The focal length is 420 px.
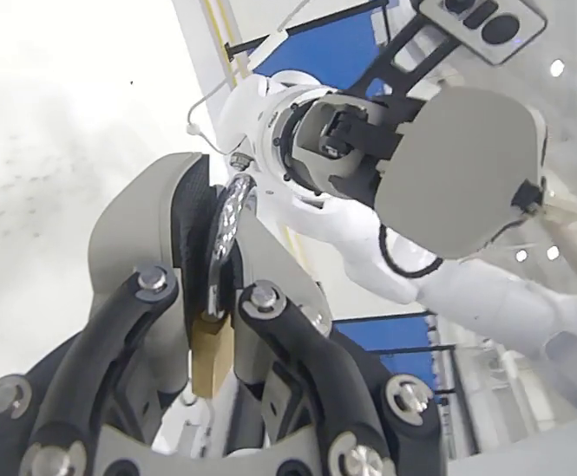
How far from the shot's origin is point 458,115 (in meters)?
0.151

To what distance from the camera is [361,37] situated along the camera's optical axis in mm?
3125

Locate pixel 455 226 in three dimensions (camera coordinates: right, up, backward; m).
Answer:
(0.057, 0.004, -0.153)

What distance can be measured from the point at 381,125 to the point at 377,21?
3.302 meters

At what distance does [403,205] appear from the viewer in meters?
0.164

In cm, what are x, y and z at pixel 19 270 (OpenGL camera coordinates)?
(-18.9, -2.4, -26.9)

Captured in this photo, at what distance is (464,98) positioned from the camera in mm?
152

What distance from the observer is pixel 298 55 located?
10.592 feet

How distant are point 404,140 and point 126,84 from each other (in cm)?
38.1

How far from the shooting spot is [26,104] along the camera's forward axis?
285 mm

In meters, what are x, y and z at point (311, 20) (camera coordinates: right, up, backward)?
(0.190, 1.641, -3.048)

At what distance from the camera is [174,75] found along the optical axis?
578mm

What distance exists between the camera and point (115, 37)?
16.68 inches

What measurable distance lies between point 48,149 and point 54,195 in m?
0.038

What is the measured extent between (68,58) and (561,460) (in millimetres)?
594

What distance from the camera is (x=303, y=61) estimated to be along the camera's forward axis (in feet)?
10.709
